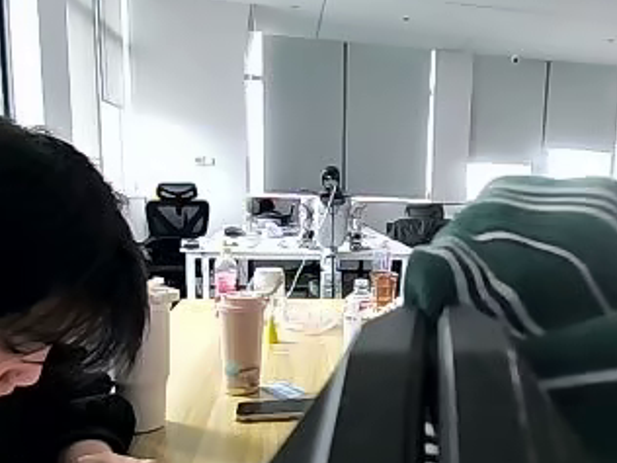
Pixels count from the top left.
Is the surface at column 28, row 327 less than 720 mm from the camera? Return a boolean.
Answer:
true
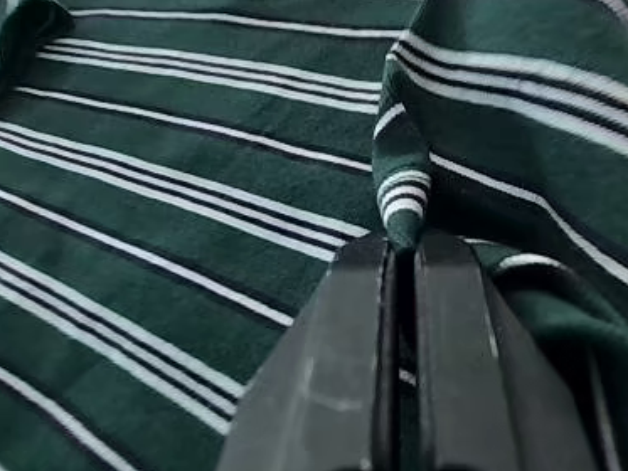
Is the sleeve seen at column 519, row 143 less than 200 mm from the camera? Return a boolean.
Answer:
true
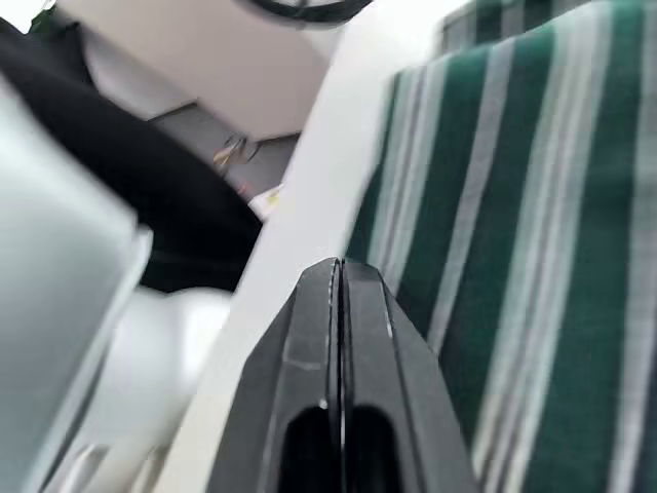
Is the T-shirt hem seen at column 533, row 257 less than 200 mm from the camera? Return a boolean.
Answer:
true
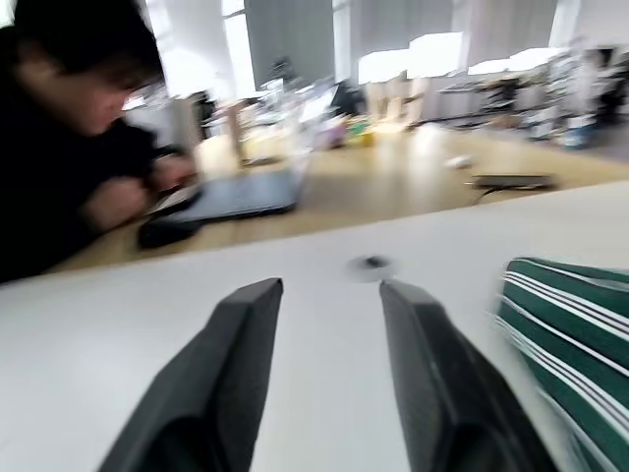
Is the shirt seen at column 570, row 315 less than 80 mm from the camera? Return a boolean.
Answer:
false
